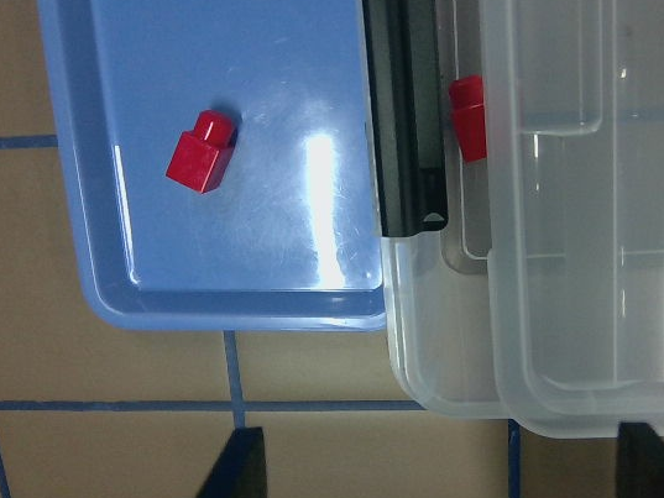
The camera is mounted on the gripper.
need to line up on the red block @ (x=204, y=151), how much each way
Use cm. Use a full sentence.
The horizontal and vertical correction to target the red block @ (x=204, y=151) is 15.2 cm to the left and 8.6 cm up.
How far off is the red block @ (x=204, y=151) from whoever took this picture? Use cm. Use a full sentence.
In camera coordinates, the red block @ (x=204, y=151) has a depth of 42.0 cm.
